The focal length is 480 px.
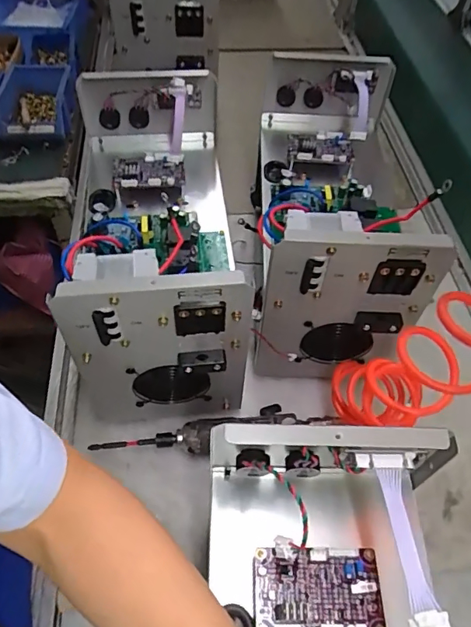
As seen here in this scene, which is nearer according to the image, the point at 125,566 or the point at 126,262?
the point at 125,566

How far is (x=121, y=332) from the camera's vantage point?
0.453 metres

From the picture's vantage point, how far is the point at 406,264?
1.537ft

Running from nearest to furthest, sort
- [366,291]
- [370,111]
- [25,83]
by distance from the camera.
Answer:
[366,291]
[370,111]
[25,83]

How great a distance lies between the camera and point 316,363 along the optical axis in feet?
2.069

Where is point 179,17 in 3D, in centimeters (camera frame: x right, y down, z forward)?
(-9.8, -51.7, 83.1)

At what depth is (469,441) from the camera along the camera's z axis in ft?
2.075

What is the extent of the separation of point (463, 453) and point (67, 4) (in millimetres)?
1354

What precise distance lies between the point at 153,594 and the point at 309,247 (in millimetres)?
313

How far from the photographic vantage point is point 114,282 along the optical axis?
0.420m

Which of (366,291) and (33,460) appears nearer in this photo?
(33,460)

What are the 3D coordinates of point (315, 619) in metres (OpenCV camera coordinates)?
(0.057, 0.221, 0.344)

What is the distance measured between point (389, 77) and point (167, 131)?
0.319 m

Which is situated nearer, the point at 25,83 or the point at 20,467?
the point at 20,467

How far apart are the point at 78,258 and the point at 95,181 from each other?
0.319m

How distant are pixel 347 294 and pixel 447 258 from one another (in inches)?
4.09

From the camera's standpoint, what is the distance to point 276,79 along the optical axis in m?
0.779

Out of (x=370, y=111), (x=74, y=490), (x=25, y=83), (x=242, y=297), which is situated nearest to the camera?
(x=74, y=490)

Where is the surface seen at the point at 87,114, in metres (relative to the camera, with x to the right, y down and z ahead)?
(-0.203, -0.273, 0.652)

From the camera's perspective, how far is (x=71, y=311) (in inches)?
16.72

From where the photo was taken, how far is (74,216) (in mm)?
873

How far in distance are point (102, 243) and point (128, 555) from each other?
0.323 m

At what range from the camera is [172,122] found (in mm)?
659
